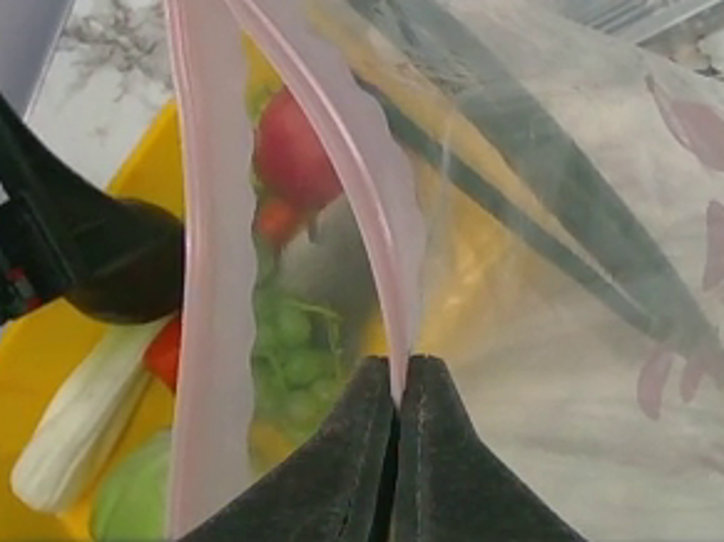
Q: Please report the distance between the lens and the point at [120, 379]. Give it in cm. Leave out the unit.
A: 60.4
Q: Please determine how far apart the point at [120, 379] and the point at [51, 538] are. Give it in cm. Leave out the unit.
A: 10.5
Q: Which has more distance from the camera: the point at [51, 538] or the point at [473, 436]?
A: point at [51, 538]
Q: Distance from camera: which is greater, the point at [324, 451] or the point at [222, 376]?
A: point at [222, 376]
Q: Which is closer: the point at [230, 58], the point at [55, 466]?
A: point at [230, 58]
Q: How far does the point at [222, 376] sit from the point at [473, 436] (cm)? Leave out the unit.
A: 8.3
